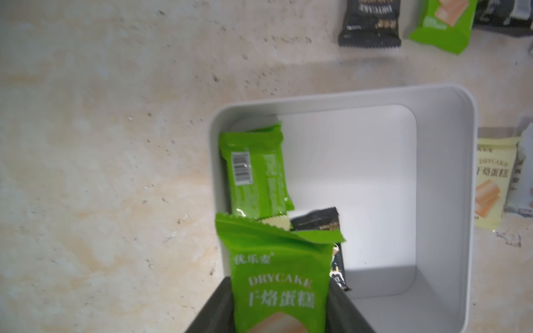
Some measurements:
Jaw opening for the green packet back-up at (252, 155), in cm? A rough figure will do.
5 cm.
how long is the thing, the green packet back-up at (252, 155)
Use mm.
66 mm.
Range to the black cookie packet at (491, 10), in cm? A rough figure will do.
15 cm.
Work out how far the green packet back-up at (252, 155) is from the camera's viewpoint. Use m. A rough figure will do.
0.15 m.
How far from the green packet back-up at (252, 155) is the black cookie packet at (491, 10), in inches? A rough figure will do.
9 in.
